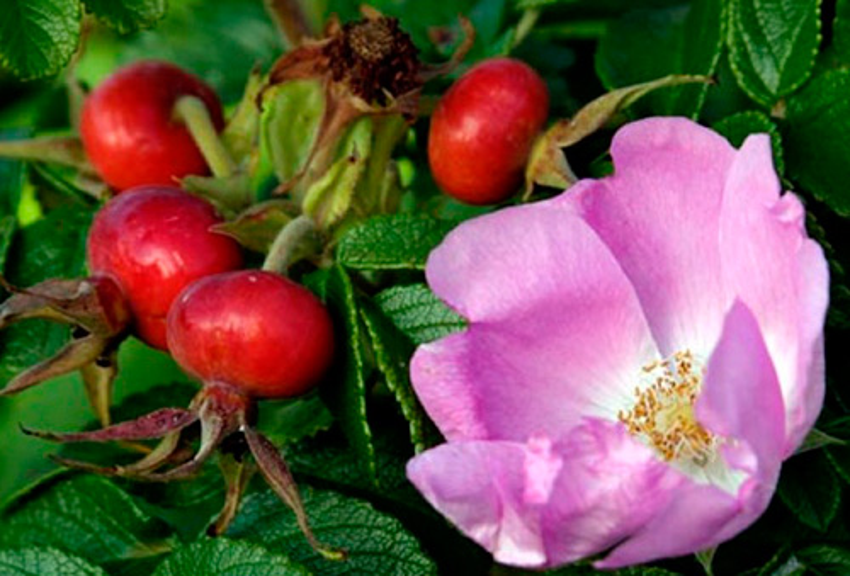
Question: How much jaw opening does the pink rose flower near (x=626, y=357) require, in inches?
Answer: Close to 2.7 in.

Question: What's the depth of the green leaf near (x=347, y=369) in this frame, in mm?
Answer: 376 mm from the camera.

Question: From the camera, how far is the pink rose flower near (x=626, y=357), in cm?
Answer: Maybe 36.9 cm.

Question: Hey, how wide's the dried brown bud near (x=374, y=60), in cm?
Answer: Best guess: 1.6 cm.

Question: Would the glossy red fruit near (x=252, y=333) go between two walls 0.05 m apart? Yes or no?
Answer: yes

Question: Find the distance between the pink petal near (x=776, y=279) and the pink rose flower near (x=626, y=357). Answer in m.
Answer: About 0.041 m apart.

